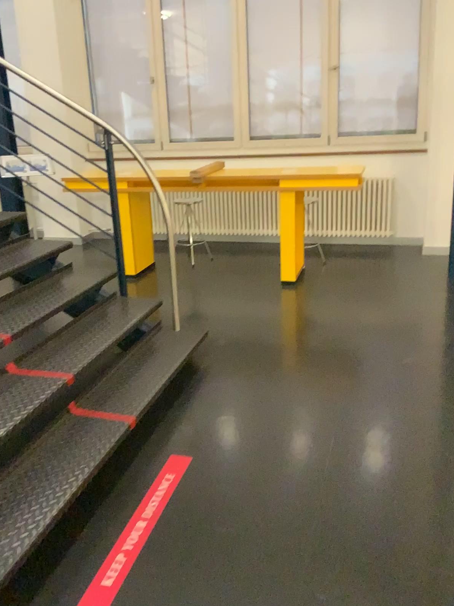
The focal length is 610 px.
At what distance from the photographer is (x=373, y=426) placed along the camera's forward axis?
9.18 ft

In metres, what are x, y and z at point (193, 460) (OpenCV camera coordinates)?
(-0.14, 0.67, 2.61)

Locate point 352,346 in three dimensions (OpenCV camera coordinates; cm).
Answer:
(75, 26, 367)

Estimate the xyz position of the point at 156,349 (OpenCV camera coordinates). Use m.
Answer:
(-0.39, 0.25, 3.37)

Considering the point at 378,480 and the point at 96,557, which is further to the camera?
the point at 378,480

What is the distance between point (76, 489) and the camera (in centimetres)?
219

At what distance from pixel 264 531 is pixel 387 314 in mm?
2295

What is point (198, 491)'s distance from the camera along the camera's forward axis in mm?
2407

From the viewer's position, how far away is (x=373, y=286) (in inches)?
186

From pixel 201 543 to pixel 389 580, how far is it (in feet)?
2.05

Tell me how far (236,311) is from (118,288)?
92 cm

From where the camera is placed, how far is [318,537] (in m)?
2.13

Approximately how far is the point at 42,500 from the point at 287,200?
126 inches

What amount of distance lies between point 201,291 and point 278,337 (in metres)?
1.03

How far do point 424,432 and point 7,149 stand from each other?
2943mm

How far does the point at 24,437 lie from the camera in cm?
247

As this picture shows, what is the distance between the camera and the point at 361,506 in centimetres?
228

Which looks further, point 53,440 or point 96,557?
point 53,440

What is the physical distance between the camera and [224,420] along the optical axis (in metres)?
2.91

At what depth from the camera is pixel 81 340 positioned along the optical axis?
10.1 feet
